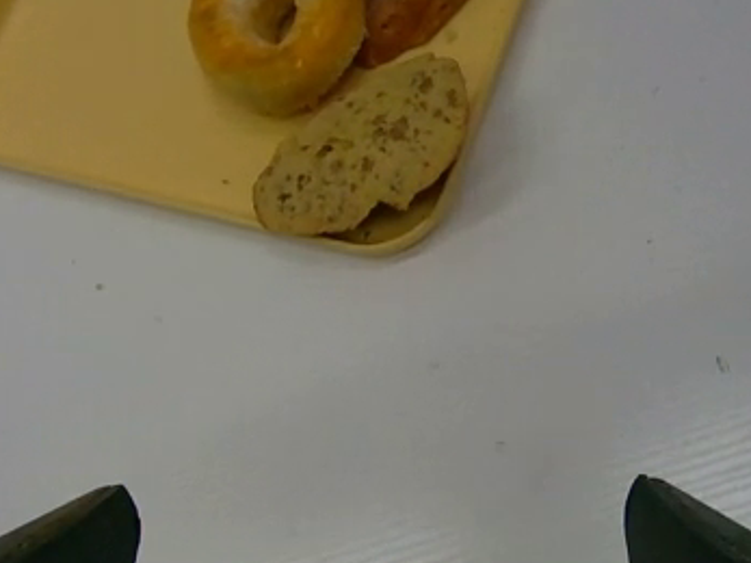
1. How much does the seeded slice @ (362,148) measure along its longest side?
About 10.1 centimeters, I think.
2. Which one's nearer, the seeded slice @ (362,148) or the yellow tray @ (57,83)?
Going with the seeded slice.
3. camera to the bagel @ (275,16) distance pls
Roughly 39.8 centimeters from the viewpoint.
